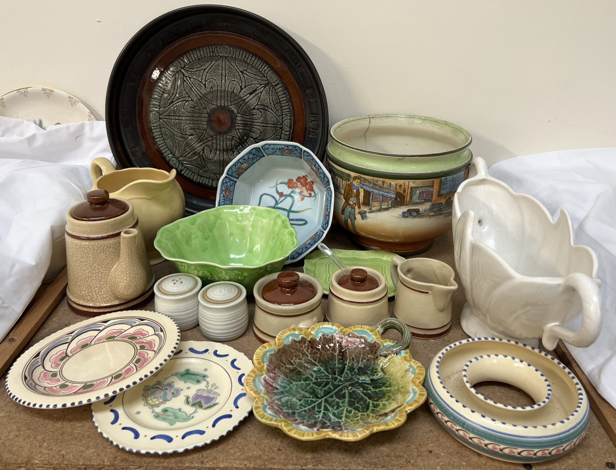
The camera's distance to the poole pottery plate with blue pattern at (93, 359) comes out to 864 mm.
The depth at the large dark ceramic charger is 1147 mm.
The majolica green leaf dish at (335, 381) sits 849 mm from the camera.
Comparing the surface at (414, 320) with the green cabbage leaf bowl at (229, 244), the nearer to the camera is the surface at (414, 320).
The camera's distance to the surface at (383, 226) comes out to 1076 mm.
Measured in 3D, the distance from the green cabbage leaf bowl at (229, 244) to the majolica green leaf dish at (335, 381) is 338 mm.
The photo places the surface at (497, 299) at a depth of 845 mm.
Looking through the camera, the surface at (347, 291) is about 902 mm away.
